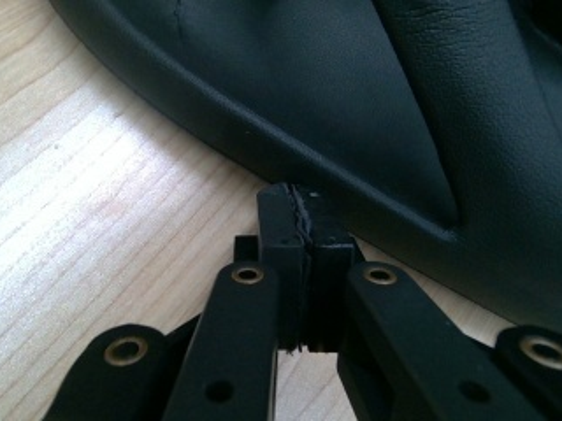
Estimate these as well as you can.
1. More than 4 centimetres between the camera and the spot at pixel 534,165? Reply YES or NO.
YES.
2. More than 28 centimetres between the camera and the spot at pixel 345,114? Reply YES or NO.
NO.
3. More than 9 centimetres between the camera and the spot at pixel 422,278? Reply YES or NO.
YES.
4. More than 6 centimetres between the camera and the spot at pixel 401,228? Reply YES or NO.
YES.
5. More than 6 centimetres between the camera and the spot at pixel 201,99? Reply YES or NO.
YES.
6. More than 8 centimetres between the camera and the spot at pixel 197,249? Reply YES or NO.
YES.
